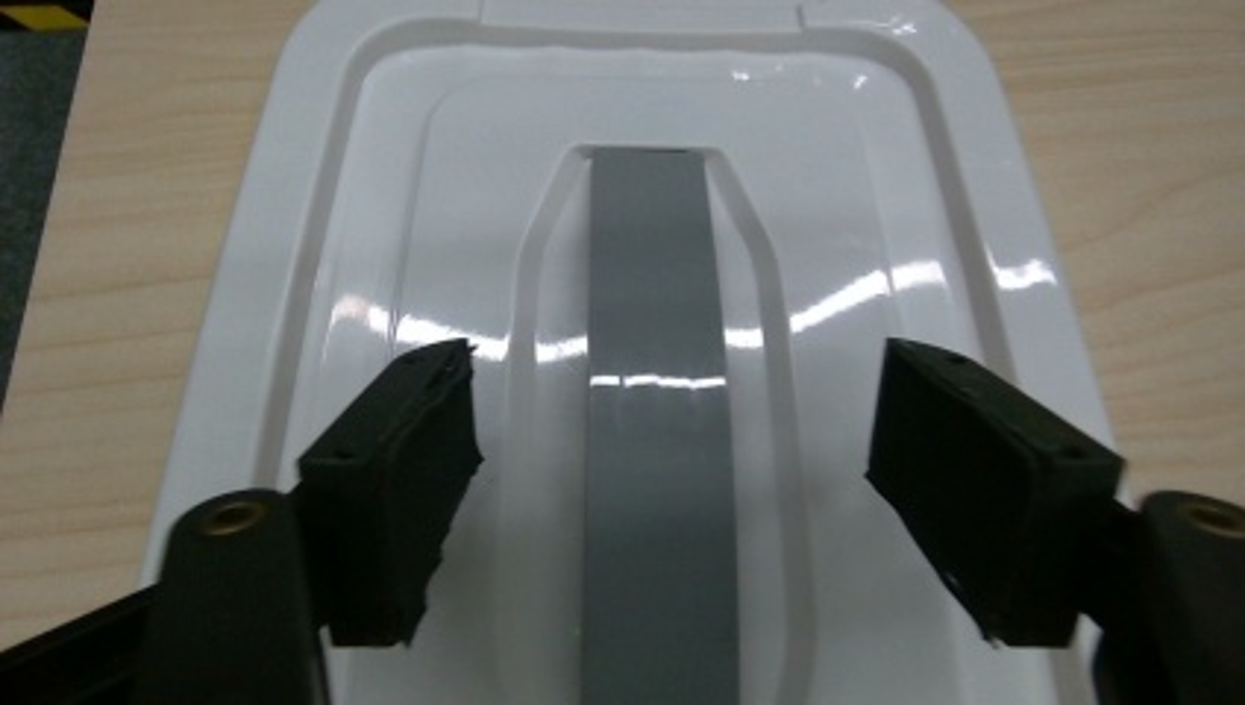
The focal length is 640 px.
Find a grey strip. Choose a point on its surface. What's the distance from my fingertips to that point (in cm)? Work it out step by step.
Where the fingertips would meet: pixel (677, 395), depth: about 11.4 cm
Grey strip: pixel (659, 503), depth: about 11.1 cm
Ahead = object depth - fingertip depth = 11.1 - 11.4 = -0.3 cm
Right of the fingertips: about -0.3 cm
Down from the fingertips: about 1.9 cm
Straight-line distance = sqrt(ahead^2 + right^2 + down^2) = sqrt((-0.3)^2 + (-0.3)^2 + 1.9^2) = 1.9 cm
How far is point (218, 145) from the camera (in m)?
0.15
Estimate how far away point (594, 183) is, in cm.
13.8
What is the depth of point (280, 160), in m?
0.14
